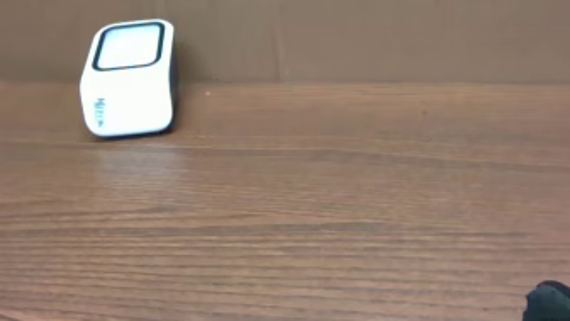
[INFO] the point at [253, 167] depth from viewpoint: 48.9 centimetres
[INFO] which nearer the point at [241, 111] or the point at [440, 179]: The point at [440, 179]
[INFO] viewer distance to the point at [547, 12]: 54.5 centimetres
